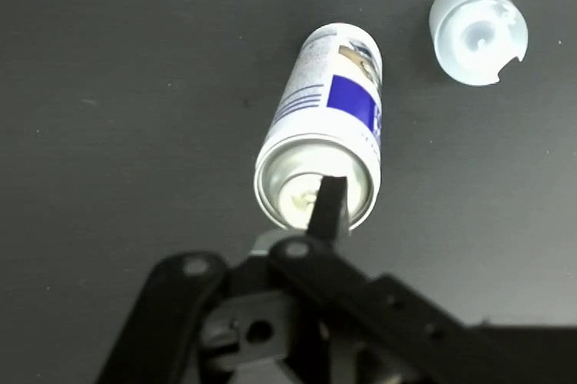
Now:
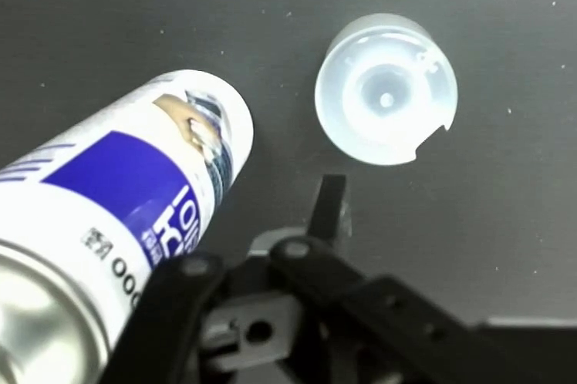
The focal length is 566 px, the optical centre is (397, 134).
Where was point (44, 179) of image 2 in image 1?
[326, 105]
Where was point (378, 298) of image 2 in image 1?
on the gripper
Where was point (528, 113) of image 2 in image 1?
[573, 43]
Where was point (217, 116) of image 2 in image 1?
[370, 57]
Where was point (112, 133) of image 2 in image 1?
[334, 76]
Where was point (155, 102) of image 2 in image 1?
[339, 52]
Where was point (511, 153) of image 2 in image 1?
[560, 71]
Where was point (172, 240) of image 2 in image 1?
[378, 135]
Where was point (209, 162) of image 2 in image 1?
[377, 88]
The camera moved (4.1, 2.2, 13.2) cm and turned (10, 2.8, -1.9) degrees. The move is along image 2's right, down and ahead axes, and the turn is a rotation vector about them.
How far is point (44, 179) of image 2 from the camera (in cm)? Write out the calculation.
In image 1: (326, 105)
Lens distortion: small
Without the rotation = (326, 105) rotated by (-10, -2.8, 1.9) degrees = (296, 201)
Shift in x = 296 - 44 = 252 px
Pixels from centre = 296 - 397 = -101 px
Depth = (focal length * move right - pixels from centre * move ahead) / shift = (566 * 4.1 - (-101) * 13.2) / 252 = (2320.6 - (-1333.2)) / 252 = 3653.8 / 252 = 14.5 cm
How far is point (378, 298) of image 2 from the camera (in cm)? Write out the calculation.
In image 1: it moves with the camera, so can't triangulate
Estimated depth ~ 9.2 cm
